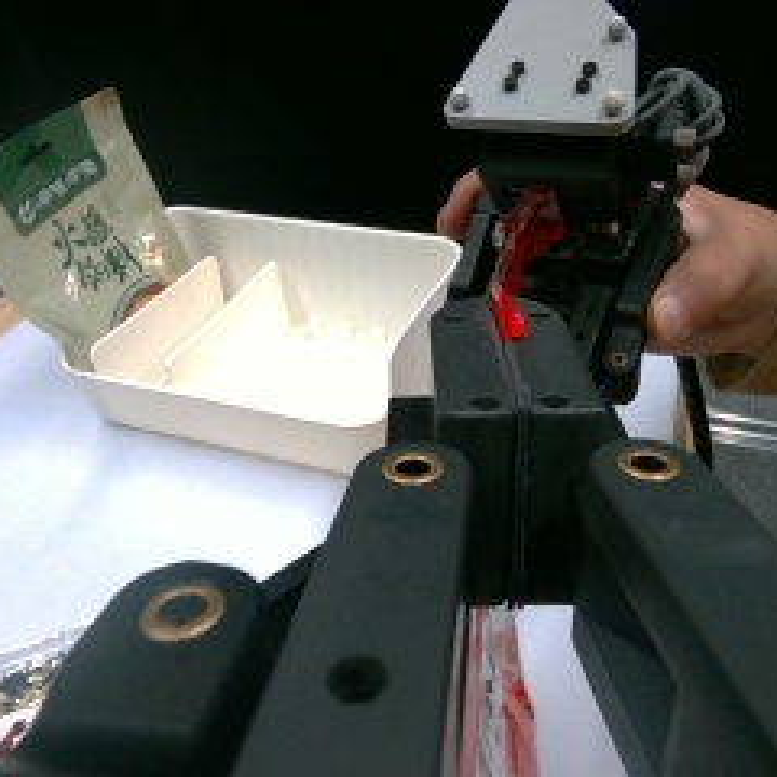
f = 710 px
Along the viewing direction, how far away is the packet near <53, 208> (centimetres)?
Approximately 40.7 cm.
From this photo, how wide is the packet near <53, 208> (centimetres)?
12.5 cm, roughly.
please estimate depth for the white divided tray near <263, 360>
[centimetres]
Somewhere near 48.8 cm.
